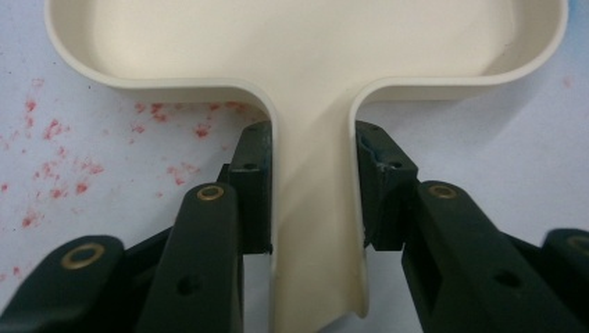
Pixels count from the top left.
Prompt: Find the distance between the spot at [235, 272] and the camera. Use inches. Format: JSON
Response: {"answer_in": 1.9}

Prompt: Find the distance between the spot at [45, 193] and the camera. Use inches. Format: JSON
Response: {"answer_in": 4.7}

Prompt: Find the distance between the spot at [425, 249] and the camera. Use inches. Format: JSON
Response: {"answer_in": 2.5}

Prompt: Find the distance between the spot at [435, 106] and the camera. Use inches. Format: JSON
Response: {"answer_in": 4.8}

Prompt: Find the distance between the spot at [24, 58] and the camera. Use inches. Format: JSON
Response: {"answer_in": 4.9}

Prompt: Find the distance between the spot at [178, 90] and the camera. Use inches. Format: JSON
Response: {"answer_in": 3.6}

Prompt: Measure the spot at [425, 249] to the spot at [568, 289], straight line. Use inches. Format: JSON
Response: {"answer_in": 0.9}

